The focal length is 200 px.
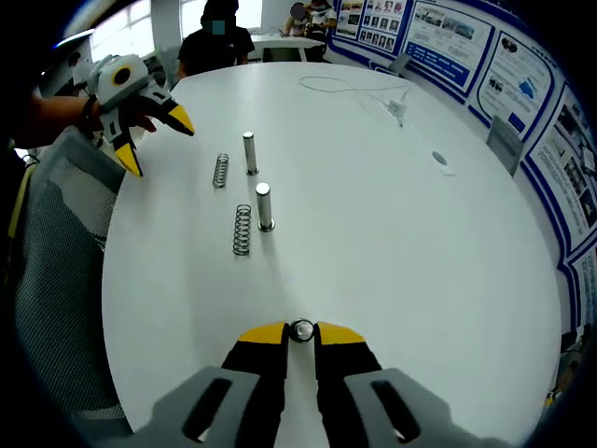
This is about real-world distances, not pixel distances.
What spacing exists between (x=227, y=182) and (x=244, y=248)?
3.76 inches

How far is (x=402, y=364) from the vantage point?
5.53 inches

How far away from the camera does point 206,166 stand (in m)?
0.239

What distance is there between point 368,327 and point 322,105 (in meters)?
0.408

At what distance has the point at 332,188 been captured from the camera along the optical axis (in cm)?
23.7

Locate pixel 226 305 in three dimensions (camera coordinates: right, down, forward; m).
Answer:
(-0.068, 0.067, 0.158)

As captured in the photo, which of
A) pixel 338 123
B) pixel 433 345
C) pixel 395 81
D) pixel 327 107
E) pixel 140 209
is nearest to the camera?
pixel 433 345

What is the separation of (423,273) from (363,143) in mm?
226

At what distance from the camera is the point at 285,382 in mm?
130

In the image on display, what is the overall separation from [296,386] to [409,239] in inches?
7.84

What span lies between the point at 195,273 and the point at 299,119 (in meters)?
0.301

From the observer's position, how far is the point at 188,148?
10.15 inches

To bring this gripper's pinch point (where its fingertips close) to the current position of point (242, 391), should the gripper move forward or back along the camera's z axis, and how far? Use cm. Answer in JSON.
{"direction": "back", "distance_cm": 8.1}

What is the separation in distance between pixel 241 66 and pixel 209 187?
668 millimetres

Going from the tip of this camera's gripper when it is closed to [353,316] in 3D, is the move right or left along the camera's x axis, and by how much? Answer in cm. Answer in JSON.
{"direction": "right", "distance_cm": 4.2}

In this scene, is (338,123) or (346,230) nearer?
(346,230)

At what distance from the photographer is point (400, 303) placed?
0.565 feet

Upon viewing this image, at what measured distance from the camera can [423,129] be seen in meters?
0.385

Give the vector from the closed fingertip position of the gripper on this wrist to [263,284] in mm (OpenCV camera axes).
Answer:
(-39, -14, 47)

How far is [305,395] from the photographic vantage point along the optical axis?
0.125m

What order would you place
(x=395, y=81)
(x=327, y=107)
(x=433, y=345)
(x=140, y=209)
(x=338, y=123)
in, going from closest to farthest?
(x=433, y=345) < (x=140, y=209) < (x=338, y=123) < (x=327, y=107) < (x=395, y=81)

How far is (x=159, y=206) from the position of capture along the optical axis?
201mm

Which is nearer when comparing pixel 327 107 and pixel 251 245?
pixel 251 245

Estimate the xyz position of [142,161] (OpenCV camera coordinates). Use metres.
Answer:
(-0.276, -0.119, 0.241)

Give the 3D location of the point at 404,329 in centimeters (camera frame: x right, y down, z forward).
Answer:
(10.1, 9.8, 15.9)

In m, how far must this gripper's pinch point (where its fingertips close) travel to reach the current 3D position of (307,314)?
0.038

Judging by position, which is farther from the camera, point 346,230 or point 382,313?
point 346,230
